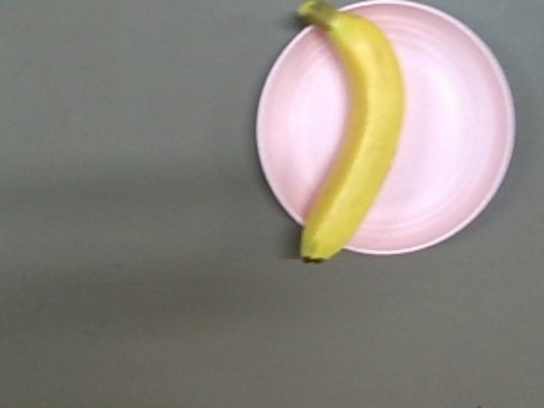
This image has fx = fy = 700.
Give the depth of point (100, 28) relative to the camera.
A: 560 mm
B: 279 mm
Answer:
A
Give the depth of point (57, 338) relative to the camera.
A: 218 mm
B: 306 mm
C: 429 mm
D: 602 mm
Answer:
D
Give the depth of point (517, 361) relative to the camera.
A: 368 mm
B: 939 mm
C: 588 mm
D: 1499 mm
Answer:
C
Give the depth of point (174, 323) relative to the camera.
A: 271 mm
B: 596 mm
Answer:
B
Give the depth of point (37, 189) relative to the camera.
A: 1180 mm
B: 2390 mm
C: 4842 mm
D: 582 mm
Answer:
D
Give the depth of point (497, 220) relative to the camera.
A: 571 mm
B: 270 mm
C: 128 mm
D: 1204 mm
Answer:
A
what depth is point (174, 274) at
A: 1163 mm
B: 298 mm
C: 589 mm
D: 2296 mm
Answer:
C
